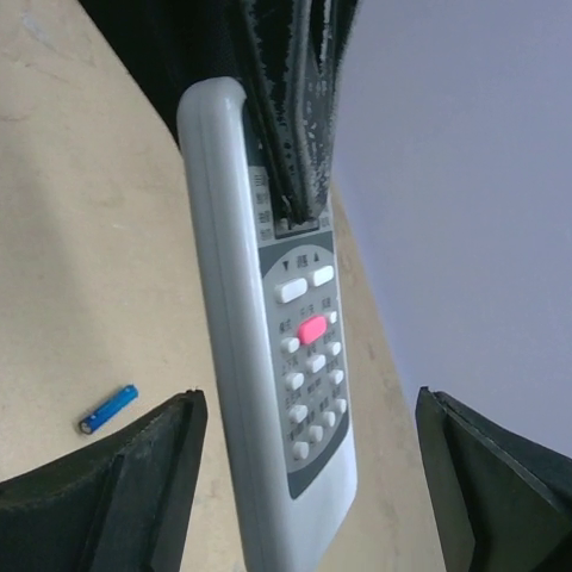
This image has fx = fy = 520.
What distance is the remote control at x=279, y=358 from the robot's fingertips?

0.022 meters.

